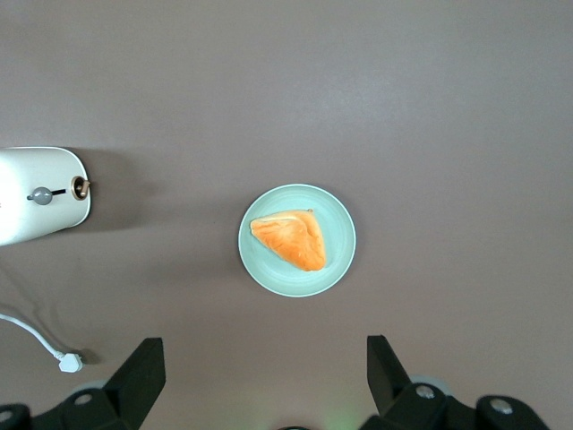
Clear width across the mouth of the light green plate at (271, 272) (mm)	183
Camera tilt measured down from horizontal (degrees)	79
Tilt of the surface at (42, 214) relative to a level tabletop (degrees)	86
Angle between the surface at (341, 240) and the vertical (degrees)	81
